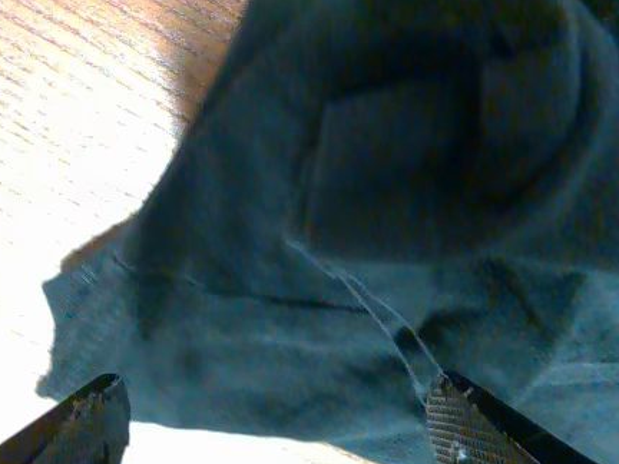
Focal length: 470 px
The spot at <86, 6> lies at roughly 9.8cm from the camera.
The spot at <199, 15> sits 10.1cm from the camera.
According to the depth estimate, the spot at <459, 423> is 8.2cm from the camera.
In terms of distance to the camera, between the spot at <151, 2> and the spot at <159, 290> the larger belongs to the spot at <159, 290>.
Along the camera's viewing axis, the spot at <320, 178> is 11.4cm out.
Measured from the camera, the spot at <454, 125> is 11.2cm away.
